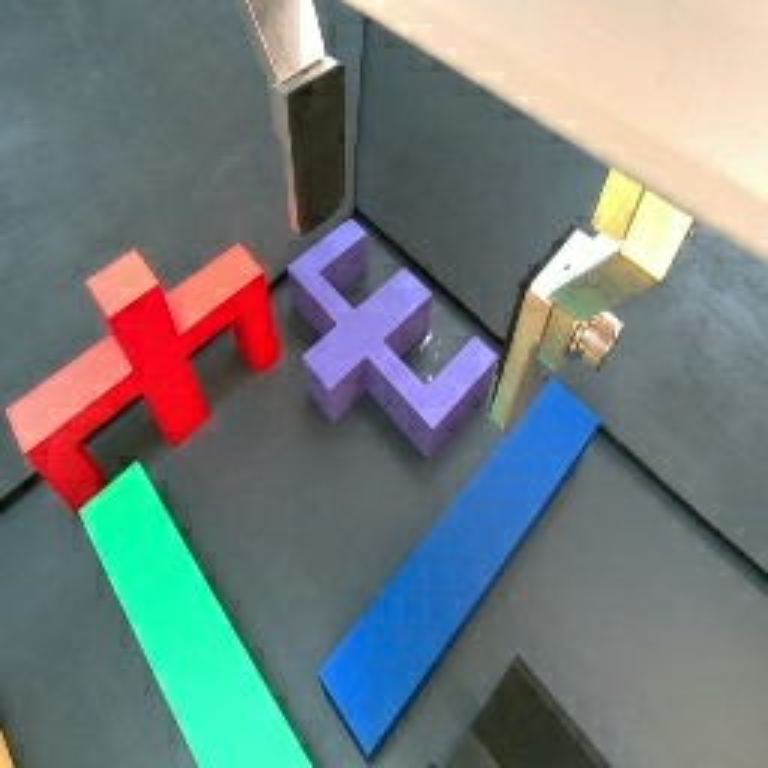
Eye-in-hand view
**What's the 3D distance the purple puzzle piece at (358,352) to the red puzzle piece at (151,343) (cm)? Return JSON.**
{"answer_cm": 13.0}

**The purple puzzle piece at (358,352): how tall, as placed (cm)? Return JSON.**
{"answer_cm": 3.0}

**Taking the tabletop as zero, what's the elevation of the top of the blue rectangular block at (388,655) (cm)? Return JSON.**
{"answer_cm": 3.7}

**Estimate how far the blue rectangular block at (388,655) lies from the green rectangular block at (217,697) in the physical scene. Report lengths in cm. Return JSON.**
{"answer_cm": 8.3}

